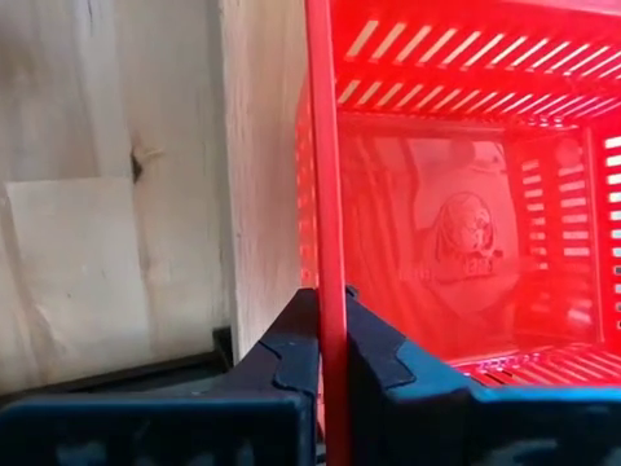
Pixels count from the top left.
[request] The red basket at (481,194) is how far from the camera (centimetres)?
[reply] Approx. 21.5 centimetres
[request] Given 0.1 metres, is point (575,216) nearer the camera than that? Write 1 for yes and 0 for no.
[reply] 0
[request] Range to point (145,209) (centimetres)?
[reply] Approx. 17.8 centimetres
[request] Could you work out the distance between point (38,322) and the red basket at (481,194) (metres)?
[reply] Approx. 0.214 metres
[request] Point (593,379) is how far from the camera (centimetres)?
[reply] Approx. 20.2 centimetres
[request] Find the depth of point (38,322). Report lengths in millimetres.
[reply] Approx. 172 millimetres
